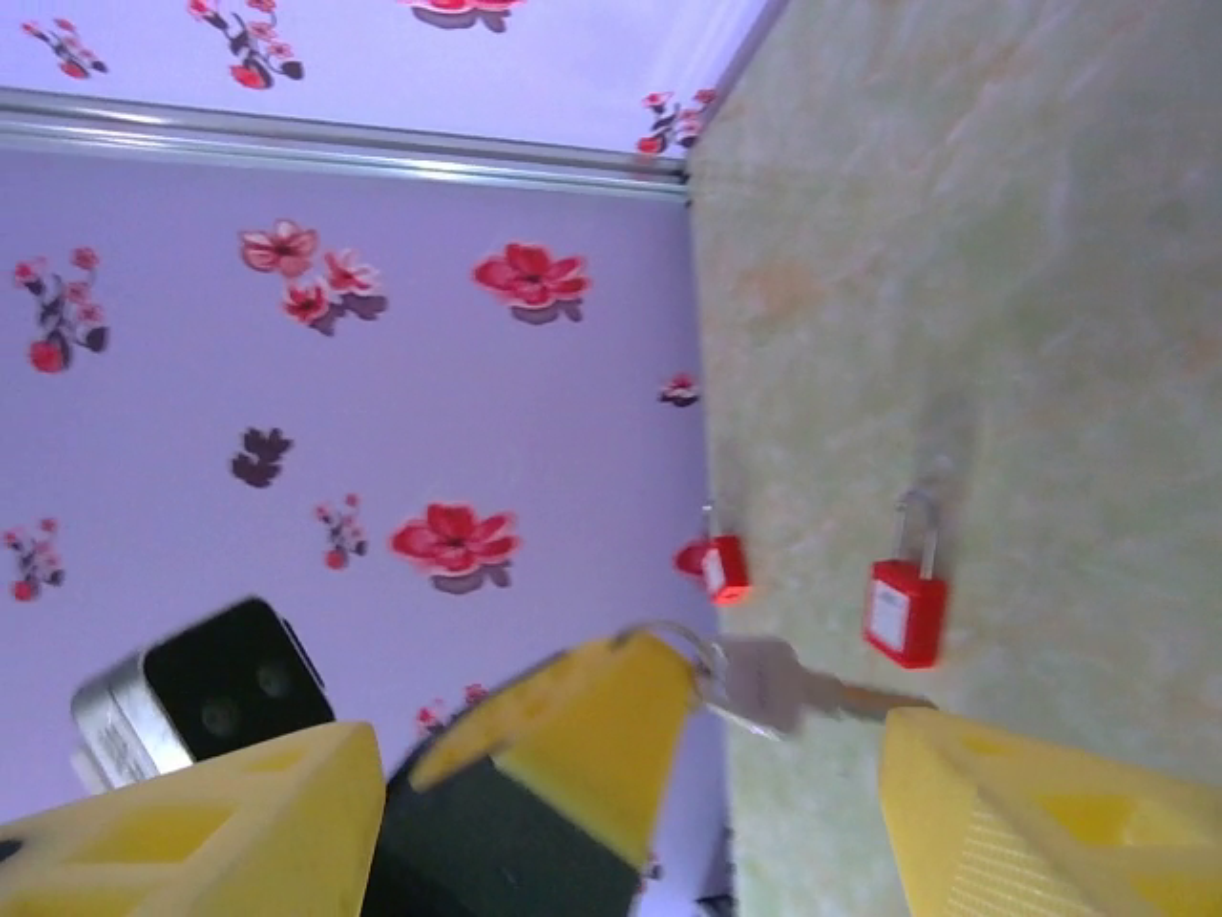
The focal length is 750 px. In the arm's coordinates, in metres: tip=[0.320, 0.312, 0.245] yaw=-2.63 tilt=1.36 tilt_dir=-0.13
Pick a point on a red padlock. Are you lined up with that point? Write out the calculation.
Red padlock: pixel (905, 600)
Where the gripper would land, going straight down: right of the image
Gap right in the image ≈ -0.237 m
Gap up in the image ≈ 0.017 m
Image right, in the arm's axes = (cos(yaw), sin(yaw)) = (cos(-2.63), sin(-2.63)) = (-0.872, -0.490)
Image up, in the arm's axes = (-sin(yaw), cos(yaw)) = (0.490, -0.872)
Move = gap right · image right + gap up · image up = -0.237 · (-0.872, -0.490) + 0.017 · (0.490, -0.872) = (0.215, 0.101) m
Goal = tip + move = (0.320, 0.312) + (0.215, 0.101) = (0.535, 0.413) m
Distance to move = √(0.215² + 0.101²) = 0.238 m
Lined up (within 0.02 m)? 0.238 ≥ 0.02, so no
